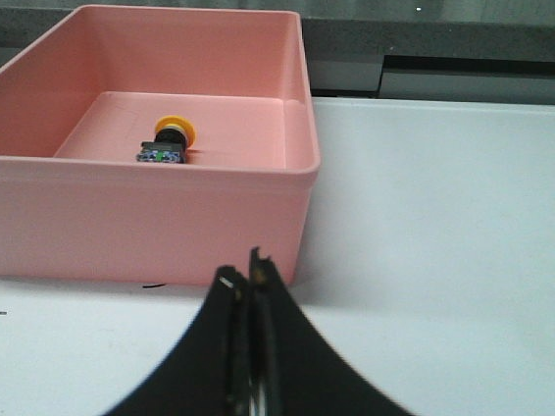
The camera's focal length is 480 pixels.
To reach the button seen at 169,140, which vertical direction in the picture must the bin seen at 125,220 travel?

up

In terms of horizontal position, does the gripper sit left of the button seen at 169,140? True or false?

false

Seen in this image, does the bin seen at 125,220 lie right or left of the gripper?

left

